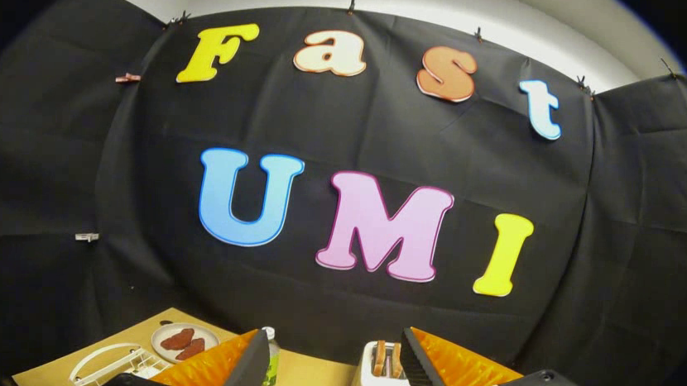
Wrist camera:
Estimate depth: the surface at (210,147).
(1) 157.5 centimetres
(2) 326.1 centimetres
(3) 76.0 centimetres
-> (3)
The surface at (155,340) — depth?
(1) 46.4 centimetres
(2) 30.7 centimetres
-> (1)
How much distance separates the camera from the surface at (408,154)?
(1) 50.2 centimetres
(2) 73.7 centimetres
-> (2)
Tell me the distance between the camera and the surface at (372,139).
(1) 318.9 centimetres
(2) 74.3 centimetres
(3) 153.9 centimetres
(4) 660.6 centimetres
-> (2)
